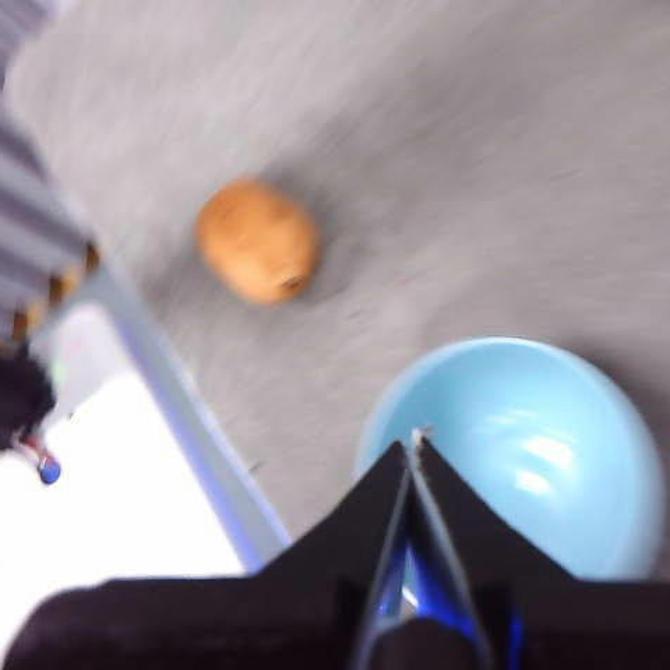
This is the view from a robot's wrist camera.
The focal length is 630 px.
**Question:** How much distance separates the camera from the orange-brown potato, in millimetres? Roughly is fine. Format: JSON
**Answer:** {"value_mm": 367}

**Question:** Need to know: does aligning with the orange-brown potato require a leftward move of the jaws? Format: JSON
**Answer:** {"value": true}

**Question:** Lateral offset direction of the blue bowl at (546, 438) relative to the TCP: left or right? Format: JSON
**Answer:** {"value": "right"}

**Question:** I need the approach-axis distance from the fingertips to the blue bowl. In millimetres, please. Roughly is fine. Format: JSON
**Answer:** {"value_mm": 157}

